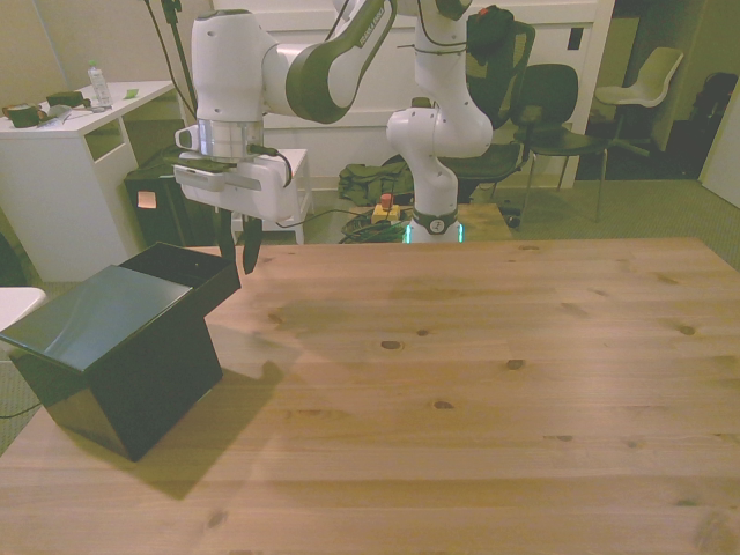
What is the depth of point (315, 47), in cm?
56.2
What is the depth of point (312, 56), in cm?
55.7
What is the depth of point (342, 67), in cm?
57.4
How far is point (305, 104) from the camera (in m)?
0.578
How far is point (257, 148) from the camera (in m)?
0.595
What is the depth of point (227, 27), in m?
0.535
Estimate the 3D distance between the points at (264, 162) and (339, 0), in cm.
31.4
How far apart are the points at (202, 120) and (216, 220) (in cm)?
15.1
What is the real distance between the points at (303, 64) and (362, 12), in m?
0.132
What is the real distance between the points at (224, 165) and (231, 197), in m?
0.045
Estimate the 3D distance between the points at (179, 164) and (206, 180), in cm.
5.2
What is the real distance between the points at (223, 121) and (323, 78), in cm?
13.8
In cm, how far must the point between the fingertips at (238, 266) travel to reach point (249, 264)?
3.6
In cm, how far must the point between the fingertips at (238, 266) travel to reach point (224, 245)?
3.8
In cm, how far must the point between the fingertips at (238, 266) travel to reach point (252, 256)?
4.3
